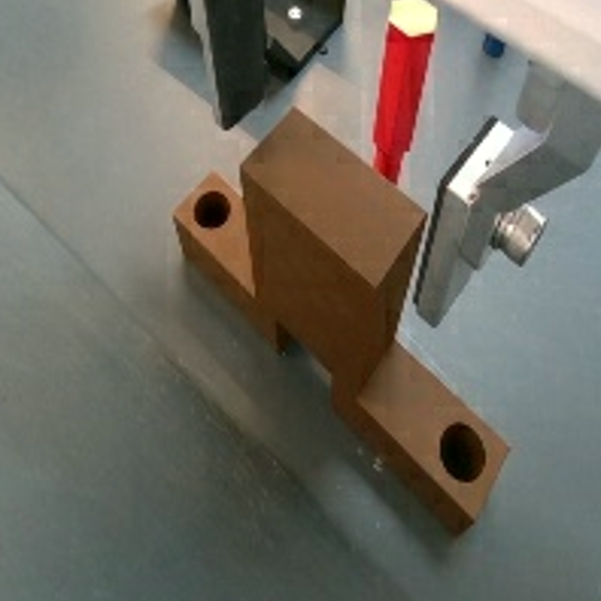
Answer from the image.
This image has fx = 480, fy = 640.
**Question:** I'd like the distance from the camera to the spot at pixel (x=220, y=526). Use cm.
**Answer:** 17.7 cm.

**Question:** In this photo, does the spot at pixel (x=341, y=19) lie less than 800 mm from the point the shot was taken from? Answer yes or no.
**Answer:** Yes.

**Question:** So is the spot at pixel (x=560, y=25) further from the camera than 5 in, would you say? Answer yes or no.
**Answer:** No.

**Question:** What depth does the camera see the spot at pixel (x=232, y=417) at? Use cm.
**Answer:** 23.6 cm.

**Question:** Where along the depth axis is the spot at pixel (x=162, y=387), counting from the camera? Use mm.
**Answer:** 218 mm.

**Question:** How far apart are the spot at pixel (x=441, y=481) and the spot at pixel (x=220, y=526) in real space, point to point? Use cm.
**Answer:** 8.9 cm.

